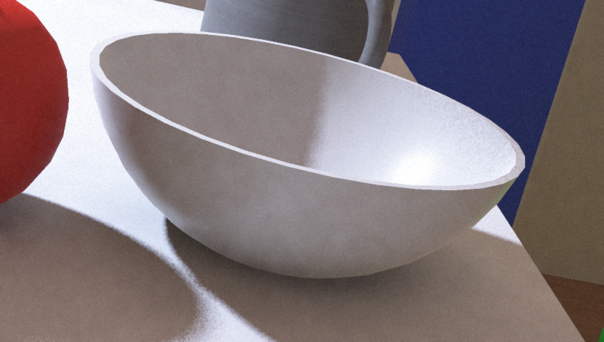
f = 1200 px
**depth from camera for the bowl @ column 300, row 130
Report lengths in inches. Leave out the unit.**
17.6

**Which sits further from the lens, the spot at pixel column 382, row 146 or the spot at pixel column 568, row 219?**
spot at pixel column 568, row 219

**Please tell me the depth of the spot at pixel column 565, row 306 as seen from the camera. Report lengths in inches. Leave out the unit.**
115.2

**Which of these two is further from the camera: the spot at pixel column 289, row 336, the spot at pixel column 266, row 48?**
spot at pixel column 266, row 48

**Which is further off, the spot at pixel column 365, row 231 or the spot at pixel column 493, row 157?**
spot at pixel column 493, row 157

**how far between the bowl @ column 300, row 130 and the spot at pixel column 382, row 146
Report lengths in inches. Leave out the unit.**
1.2

